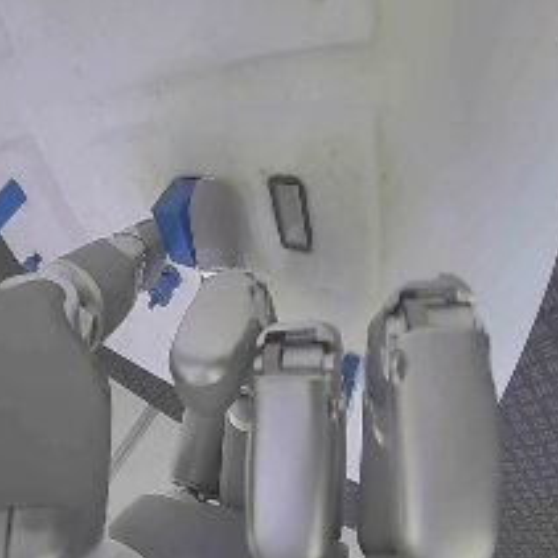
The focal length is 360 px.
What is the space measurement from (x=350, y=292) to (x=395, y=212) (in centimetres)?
2.8

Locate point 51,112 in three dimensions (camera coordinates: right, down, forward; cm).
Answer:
(-10.3, -6.6, 13.9)

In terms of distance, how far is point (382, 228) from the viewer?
10.9 cm

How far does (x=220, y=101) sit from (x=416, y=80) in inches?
2.14

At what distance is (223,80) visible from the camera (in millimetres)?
98

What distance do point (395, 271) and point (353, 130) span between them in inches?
1.69

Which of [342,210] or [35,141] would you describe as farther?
[35,141]

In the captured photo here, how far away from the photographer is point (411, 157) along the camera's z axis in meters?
0.091

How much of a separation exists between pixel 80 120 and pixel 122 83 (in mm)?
45

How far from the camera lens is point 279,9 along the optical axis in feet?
0.245

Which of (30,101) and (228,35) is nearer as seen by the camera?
(228,35)

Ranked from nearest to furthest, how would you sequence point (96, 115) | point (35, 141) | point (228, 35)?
point (228, 35)
point (96, 115)
point (35, 141)

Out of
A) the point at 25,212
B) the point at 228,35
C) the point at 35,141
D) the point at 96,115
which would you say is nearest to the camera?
the point at 228,35

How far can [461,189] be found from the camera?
9.0 centimetres

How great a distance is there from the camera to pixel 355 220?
104 millimetres

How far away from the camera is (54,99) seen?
132 mm

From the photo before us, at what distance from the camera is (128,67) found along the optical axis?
0.330 ft

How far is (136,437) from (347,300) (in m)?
1.115

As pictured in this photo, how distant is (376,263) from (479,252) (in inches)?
1.21

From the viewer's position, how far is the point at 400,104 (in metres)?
0.084

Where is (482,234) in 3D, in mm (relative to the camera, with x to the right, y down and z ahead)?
(57, -10, 95)

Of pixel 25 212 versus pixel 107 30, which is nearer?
pixel 107 30

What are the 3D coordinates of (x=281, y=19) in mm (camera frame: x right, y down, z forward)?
(3, -47, 76)
